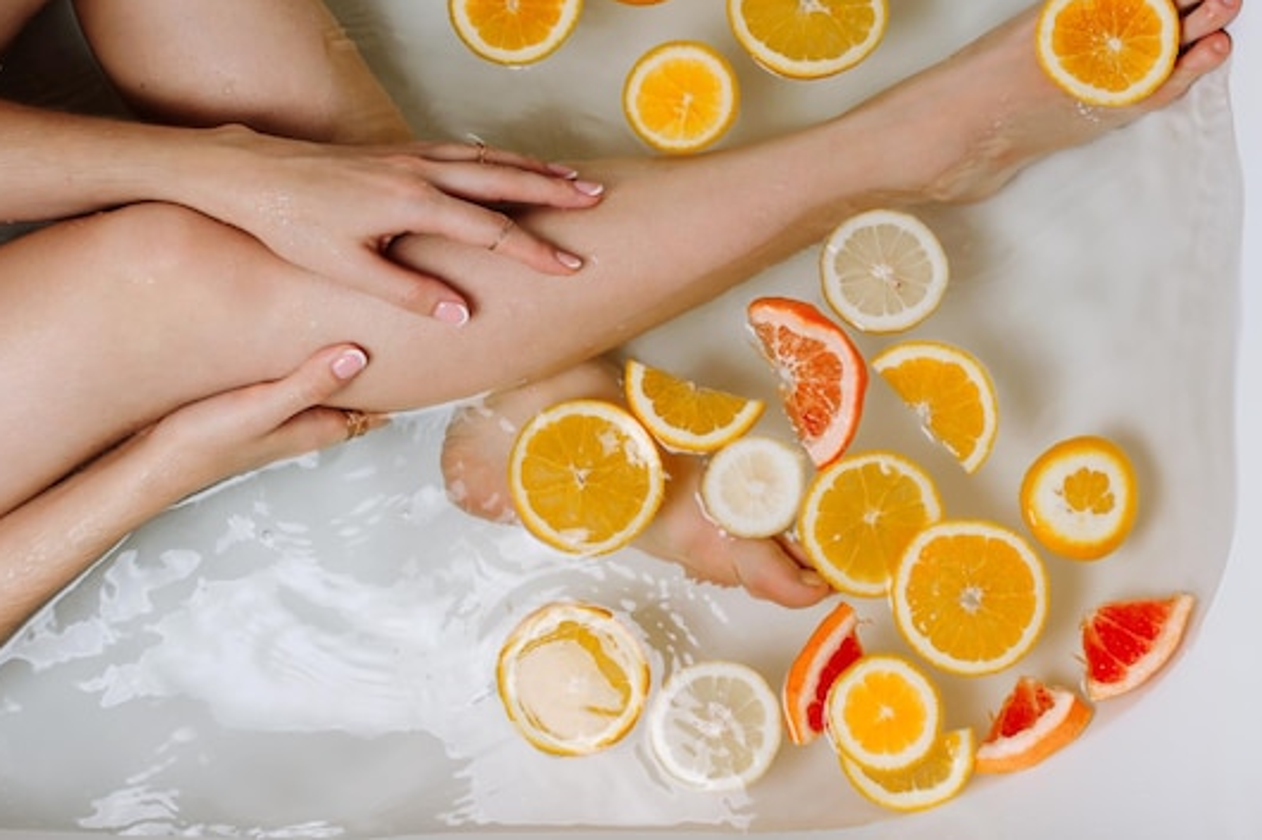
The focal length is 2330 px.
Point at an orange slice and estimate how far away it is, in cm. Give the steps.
Location: (813, 372)
Edges: (779, 298), (844, 450)
Apparent size = √((844 − 779)² + (450 − 298)²) = 165 px
Real size ≈ 8.2 cm
Distance from the camera = focal length × real size ÷ apparent size = 2330 × 8.2 ÷ 165 = 115.8 cm
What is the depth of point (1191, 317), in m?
1.160
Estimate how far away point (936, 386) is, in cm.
115.4
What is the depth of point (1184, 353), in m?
1.161
